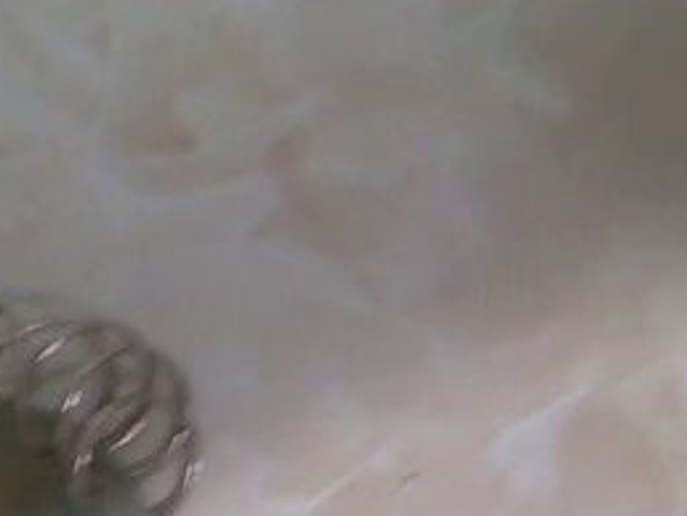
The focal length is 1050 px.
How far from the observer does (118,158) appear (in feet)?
0.568

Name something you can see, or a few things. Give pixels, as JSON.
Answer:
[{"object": "keyring", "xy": [22, 392]}]

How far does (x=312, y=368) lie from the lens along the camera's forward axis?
17.6 centimetres

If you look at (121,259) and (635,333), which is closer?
(121,259)

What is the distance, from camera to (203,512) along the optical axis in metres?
0.166

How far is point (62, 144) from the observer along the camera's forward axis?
17.1 centimetres

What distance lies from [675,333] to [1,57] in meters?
0.128

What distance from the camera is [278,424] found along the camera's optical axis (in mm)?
172

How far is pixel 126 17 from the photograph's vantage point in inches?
7.00

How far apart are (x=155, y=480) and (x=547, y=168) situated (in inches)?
3.52

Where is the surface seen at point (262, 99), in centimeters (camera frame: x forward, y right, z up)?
(18.2, -1.4, 2.6)

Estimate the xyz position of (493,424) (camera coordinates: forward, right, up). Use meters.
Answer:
(0.183, 0.026, -0.029)

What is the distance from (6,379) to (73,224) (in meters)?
0.027

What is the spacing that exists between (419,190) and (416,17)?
0.031 meters

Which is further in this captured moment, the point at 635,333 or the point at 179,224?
the point at 635,333

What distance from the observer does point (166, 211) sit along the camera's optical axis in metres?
0.174

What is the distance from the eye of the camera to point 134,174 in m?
0.173
